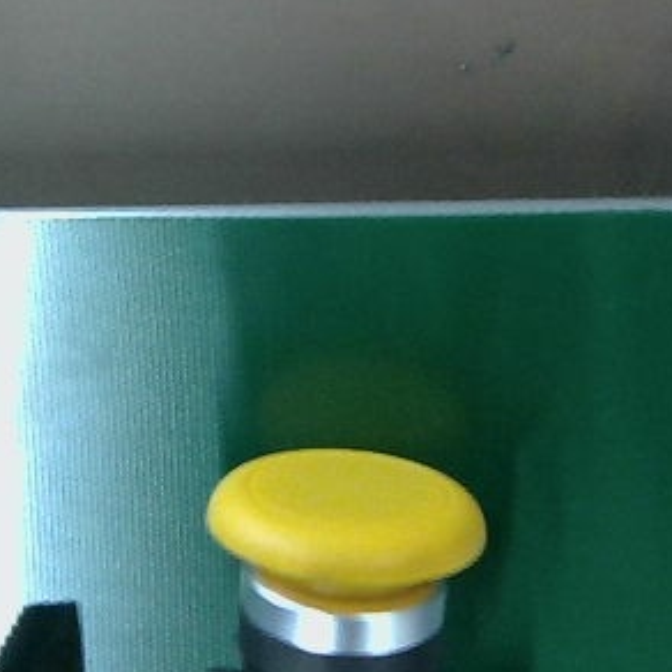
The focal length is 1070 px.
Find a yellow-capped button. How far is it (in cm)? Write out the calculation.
Location: (350, 530)
Opposite edges: (210, 530), (484, 530)
Apparent size = 484 - 210 = 274 px
Physical size ~ 4.1 cm
Distance from the camera = focal length * physical size / apparent size = 1070 * 4.1 / 274 = 16.0 cm
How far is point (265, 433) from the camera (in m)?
0.174
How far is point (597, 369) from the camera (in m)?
0.167
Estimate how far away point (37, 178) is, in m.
0.247
